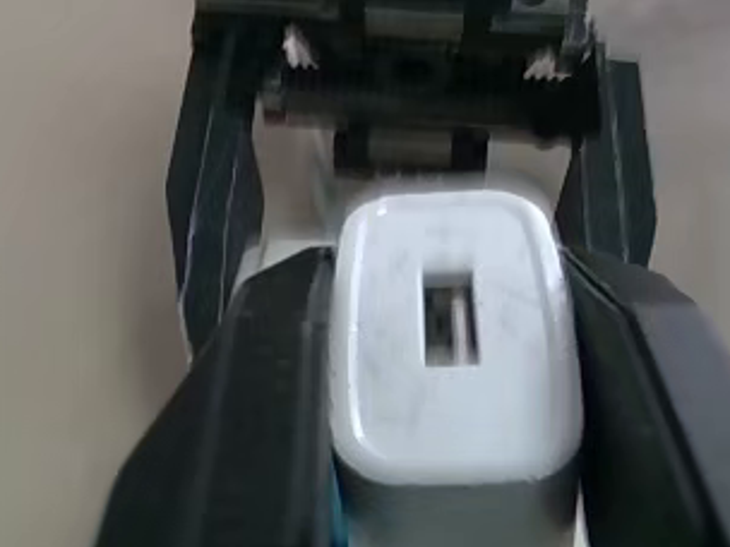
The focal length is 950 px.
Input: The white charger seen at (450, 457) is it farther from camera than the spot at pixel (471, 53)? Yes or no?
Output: No
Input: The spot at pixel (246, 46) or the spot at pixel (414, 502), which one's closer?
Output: spot at pixel (414, 502)
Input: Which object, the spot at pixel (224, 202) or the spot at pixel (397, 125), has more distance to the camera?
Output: spot at pixel (397, 125)
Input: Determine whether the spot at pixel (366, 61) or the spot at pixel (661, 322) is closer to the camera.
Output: spot at pixel (661, 322)
